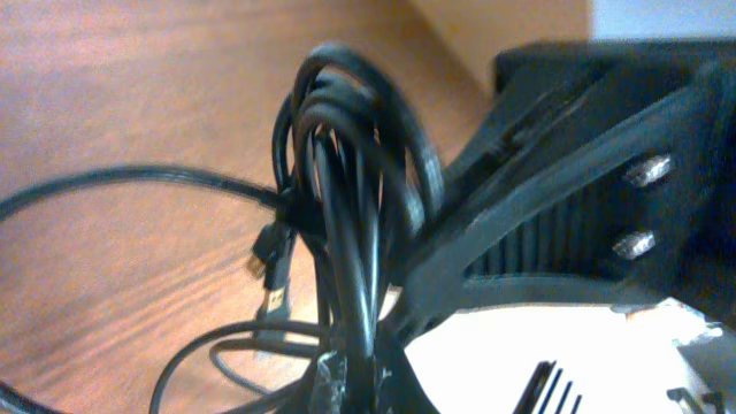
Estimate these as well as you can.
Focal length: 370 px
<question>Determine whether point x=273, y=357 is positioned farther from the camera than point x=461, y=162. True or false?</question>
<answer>true</answer>
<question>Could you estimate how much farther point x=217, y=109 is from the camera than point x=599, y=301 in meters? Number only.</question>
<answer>0.335</answer>
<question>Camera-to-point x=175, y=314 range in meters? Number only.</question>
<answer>0.320</answer>
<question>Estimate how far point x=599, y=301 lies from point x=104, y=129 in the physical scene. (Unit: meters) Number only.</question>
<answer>0.428</answer>
